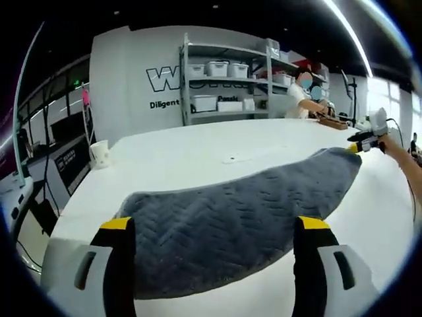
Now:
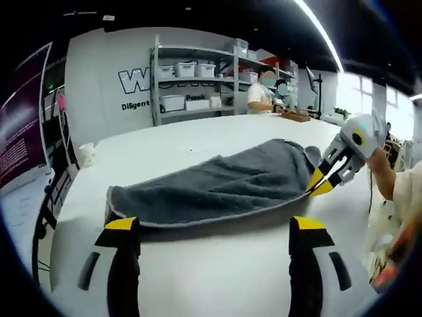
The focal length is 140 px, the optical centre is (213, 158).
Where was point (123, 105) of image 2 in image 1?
[152, 104]
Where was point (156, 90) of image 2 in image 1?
[187, 89]
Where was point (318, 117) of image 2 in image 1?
[353, 125]
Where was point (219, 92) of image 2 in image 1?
[252, 94]
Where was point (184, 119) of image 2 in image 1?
[216, 121]
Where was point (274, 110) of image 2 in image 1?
[310, 116]
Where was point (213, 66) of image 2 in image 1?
[246, 66]
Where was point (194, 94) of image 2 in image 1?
[227, 95]
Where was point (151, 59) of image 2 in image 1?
[180, 57]
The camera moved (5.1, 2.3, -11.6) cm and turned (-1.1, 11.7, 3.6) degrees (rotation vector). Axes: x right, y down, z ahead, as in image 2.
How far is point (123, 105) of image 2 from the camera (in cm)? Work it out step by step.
Match in image 1: (152, 104)
Lens distortion: too large to triangulate
Depth ≈ 199.1 cm
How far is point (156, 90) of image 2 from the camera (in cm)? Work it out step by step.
Match in image 1: (187, 89)
Lens distortion: too large to triangulate
Depth ≈ 171.7 cm
